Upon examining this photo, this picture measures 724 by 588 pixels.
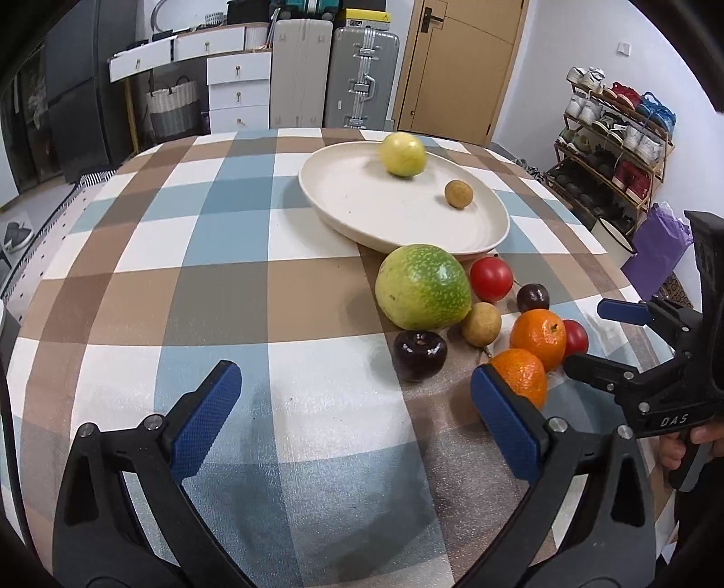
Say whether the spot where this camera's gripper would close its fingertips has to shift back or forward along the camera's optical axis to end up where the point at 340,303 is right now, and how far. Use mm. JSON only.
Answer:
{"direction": "forward", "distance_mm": 38}

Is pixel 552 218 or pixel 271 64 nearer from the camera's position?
pixel 552 218

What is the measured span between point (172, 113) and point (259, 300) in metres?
1.61

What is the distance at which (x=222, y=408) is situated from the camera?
0.09 metres

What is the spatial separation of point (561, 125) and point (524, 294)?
6.545 ft

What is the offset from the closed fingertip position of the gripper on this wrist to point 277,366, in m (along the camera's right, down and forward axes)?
(-0.040, 0.008, 0.005)

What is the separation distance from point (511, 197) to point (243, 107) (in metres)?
1.43

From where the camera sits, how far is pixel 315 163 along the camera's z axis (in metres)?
0.25

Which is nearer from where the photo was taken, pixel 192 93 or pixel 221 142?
pixel 221 142

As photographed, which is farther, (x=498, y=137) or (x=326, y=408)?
(x=498, y=137)

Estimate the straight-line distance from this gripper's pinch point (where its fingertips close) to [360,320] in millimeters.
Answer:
35

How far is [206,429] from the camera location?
7.4cm

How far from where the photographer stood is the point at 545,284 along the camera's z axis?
0.21 m

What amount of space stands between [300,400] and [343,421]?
0.90 inches

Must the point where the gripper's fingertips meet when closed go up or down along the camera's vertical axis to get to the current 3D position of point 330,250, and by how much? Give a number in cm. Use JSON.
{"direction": "up", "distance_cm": 5.8}

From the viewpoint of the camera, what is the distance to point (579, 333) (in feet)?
0.47

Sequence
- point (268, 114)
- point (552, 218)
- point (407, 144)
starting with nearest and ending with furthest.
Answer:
point (407, 144) < point (552, 218) < point (268, 114)

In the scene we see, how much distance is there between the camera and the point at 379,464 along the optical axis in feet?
0.35

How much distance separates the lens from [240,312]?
0.505 feet

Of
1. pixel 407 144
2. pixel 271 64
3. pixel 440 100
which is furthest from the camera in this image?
pixel 440 100

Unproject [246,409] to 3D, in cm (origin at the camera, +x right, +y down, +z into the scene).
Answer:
(-5.2, 6.1, 11.7)

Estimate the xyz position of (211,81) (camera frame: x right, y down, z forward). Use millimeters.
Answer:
(-733, -1038, 1004)

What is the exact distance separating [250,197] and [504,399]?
0.24 meters

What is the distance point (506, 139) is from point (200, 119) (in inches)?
90.15

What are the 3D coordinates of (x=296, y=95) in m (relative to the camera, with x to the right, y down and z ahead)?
(-0.303, -0.987, 1.196)

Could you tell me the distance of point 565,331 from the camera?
0.450ft

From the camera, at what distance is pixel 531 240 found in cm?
25.7
